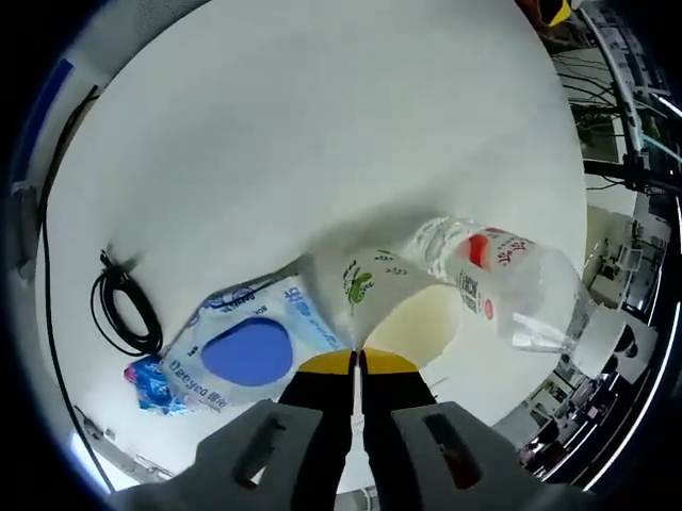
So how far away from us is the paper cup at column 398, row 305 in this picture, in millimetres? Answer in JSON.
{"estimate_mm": 102}

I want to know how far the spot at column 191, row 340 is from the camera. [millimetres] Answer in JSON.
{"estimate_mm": 165}

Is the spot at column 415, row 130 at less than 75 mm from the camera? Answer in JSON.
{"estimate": false}

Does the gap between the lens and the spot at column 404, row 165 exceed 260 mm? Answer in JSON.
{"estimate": false}

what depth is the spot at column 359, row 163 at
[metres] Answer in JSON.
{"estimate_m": 0.168}

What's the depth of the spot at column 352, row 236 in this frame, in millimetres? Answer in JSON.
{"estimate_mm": 183}

